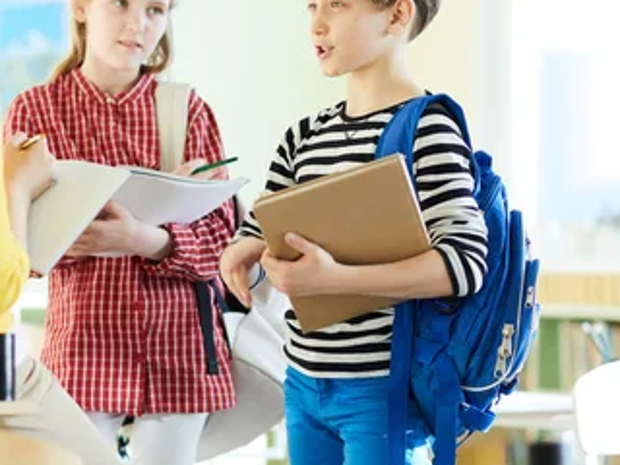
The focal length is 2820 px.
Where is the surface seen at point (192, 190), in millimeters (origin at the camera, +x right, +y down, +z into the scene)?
(-191, -68, 4580)

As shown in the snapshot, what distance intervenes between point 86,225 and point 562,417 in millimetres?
2742

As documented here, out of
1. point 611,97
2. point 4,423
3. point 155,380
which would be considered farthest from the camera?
point 611,97

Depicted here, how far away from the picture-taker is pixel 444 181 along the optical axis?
13.6ft

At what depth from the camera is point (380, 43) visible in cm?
428

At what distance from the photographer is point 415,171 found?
415cm

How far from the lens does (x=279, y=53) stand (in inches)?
477

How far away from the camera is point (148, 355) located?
187 inches

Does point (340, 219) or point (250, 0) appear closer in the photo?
point (340, 219)

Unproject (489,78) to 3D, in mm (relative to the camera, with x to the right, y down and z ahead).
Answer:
(730, -627, 11472)

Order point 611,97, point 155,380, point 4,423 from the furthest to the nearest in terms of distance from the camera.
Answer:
point 611,97, point 155,380, point 4,423

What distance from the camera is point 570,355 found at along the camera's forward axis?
34.4 feet

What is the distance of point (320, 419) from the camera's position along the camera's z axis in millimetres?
4209

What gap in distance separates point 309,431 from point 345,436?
0.13m

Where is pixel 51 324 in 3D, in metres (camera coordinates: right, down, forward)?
(-0.45, 0.16, 4.94)

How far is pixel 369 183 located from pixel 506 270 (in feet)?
1.40

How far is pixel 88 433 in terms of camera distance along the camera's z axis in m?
4.02

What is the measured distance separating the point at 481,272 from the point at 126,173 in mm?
583

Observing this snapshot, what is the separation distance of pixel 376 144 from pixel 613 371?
2.28 metres

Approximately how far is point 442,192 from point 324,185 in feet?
0.96

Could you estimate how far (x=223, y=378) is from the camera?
4873 millimetres

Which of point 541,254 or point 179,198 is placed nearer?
point 179,198

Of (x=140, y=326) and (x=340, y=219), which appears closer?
(x=340, y=219)
